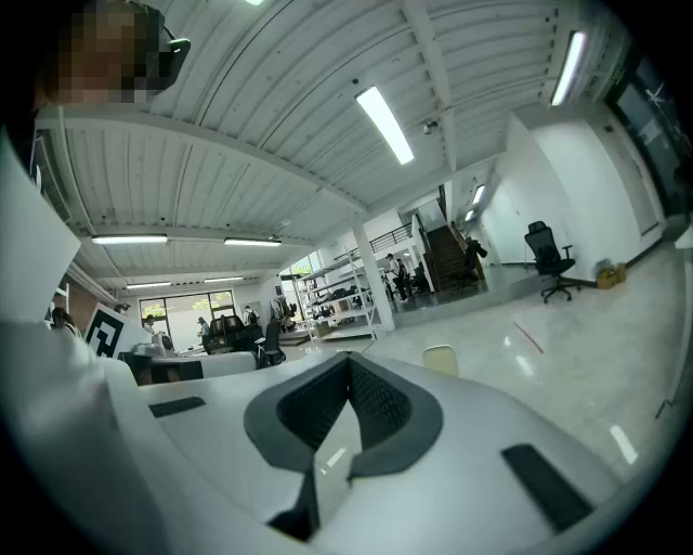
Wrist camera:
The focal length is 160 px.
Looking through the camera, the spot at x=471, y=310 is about 2.64 metres away.
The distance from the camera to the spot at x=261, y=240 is 2.98 metres.
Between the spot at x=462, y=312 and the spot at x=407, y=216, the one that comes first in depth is the spot at x=462, y=312.
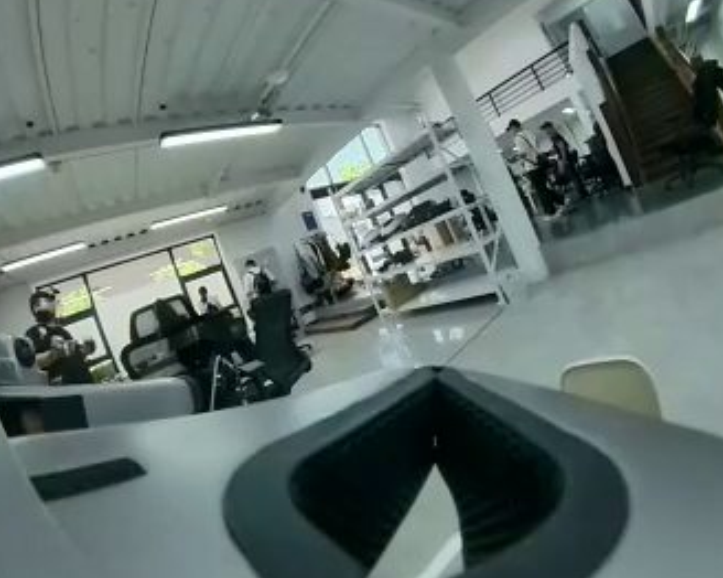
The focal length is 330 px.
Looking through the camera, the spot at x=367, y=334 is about 4.47 metres away.
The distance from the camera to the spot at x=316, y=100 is 3.55 metres.
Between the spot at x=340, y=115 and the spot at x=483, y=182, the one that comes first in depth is the spot at x=483, y=182.
